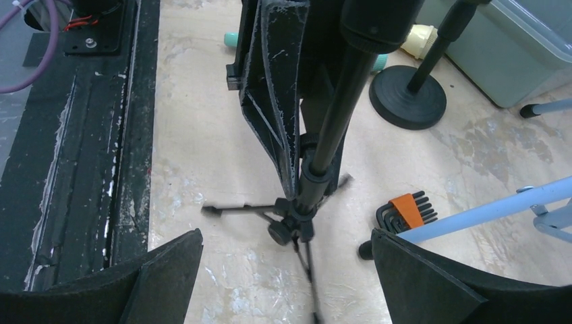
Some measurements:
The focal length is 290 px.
**What is the depth value of pixel (359, 50)?**
0.100m.

**What is the depth value of pixel (222, 85)?**
0.408m.

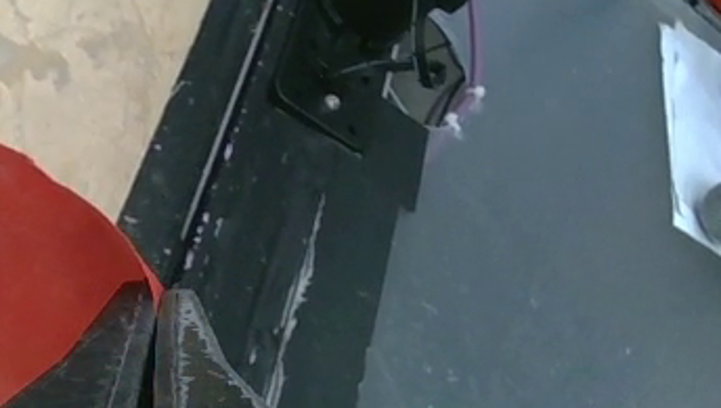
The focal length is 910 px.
**What is the depth value of pixel (269, 95)?**
0.508m.

**What is the depth value of pixel (696, 348)?**
0.686m.

